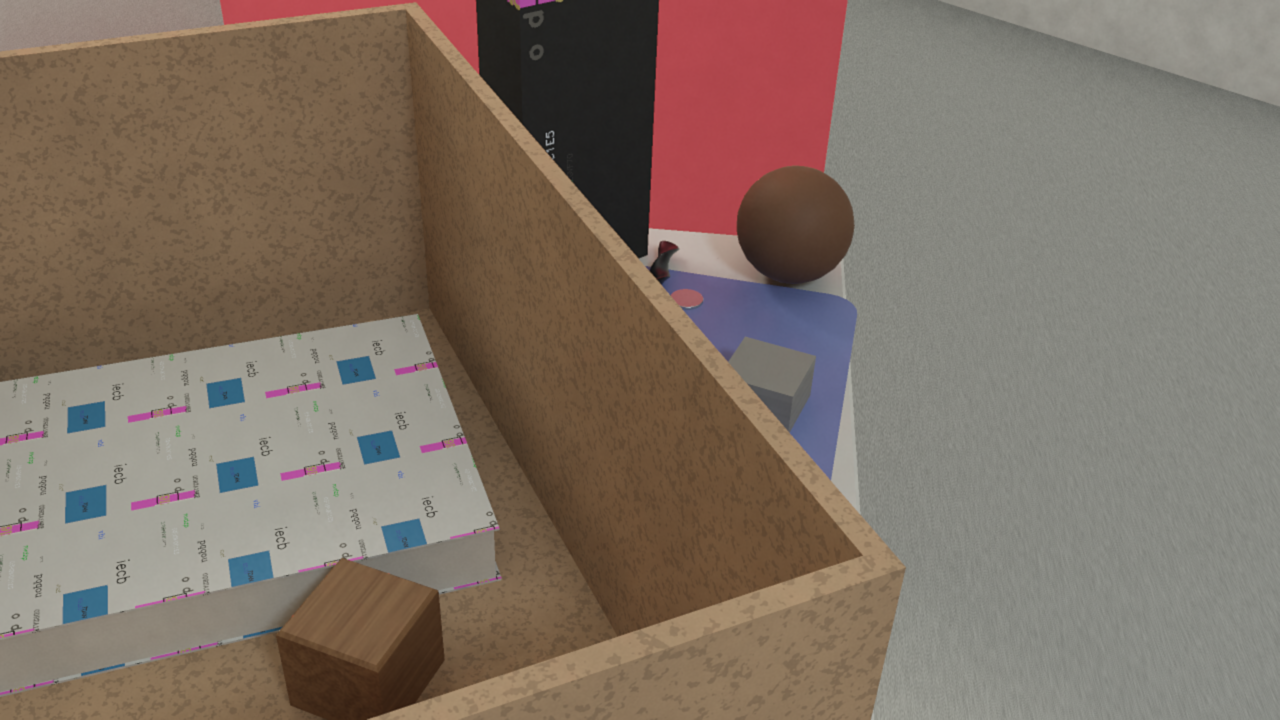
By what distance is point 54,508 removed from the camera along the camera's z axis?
0.485 m

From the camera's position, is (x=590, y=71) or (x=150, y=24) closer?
(x=590, y=71)

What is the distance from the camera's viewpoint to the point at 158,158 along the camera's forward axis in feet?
1.822

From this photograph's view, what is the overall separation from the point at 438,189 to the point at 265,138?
8.3cm

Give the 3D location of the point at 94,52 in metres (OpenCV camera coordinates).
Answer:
(-0.233, -0.131, 0.519)

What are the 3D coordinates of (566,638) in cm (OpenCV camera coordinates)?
(-2.9, 11.0, 47.8)

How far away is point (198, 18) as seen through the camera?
2.813m

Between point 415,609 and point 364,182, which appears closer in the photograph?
point 415,609

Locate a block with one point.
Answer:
(776,377)

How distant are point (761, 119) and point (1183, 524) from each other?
860 mm

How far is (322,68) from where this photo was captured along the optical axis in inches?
22.24

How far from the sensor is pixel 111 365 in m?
0.563

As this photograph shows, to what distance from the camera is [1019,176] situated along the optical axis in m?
2.305

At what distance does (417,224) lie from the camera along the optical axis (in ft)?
2.074

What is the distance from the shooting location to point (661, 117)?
1063 millimetres

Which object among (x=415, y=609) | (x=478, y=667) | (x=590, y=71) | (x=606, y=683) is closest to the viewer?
(x=606, y=683)

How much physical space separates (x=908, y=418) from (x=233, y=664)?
1337 millimetres

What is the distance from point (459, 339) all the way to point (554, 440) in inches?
5.34
